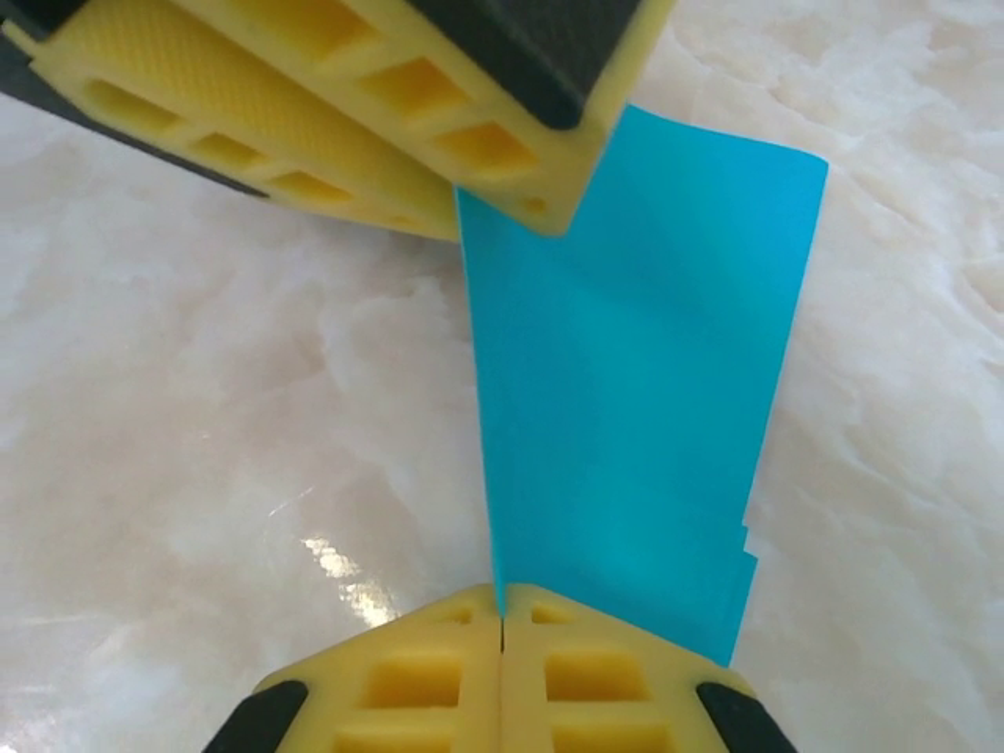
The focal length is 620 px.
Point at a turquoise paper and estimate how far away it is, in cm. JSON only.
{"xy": [632, 333], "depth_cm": 13.5}
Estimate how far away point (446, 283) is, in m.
0.142
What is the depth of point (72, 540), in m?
0.109
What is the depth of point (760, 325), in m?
0.140
